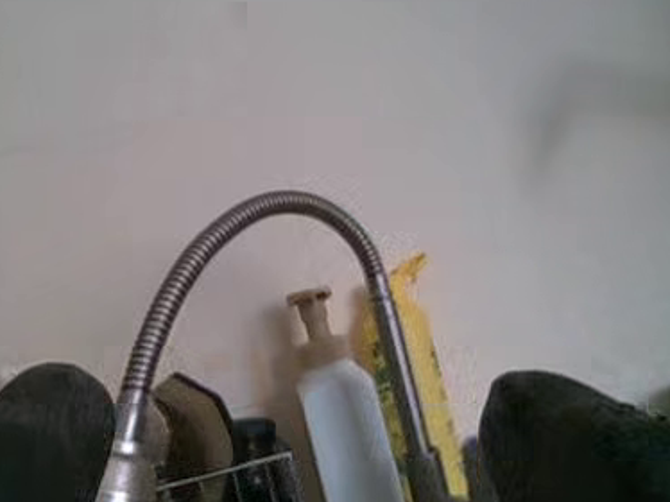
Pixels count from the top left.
Query: Tell me which of pixel (294, 415) and pixel (667, 235) sits nearer to the lens.
Result: pixel (294, 415)
Query: If I'm looking through this camera, how far away is pixel (264, 156)?
Result: ~59.0 cm
Query: How far do you reckon pixel (532, 461) is from pixel (294, 415)?
Result: ~47.8 cm
Query: Please tell me the depth of pixel (20, 345) as seen from the camera.
Result: ~51.6 cm
Query: nearer the camera? pixel (450, 341) or pixel (532, 461)
Result: pixel (532, 461)
Query: Depth reading at pixel (201, 117)?
Result: ~58.4 cm
Query: How far off is pixel (450, 341) from pixel (667, 235)?
Result: ~25.1 cm
Query: Roughly how far is pixel (201, 117) from pixel (264, 156) in the actual scene?
Result: ~5.9 cm
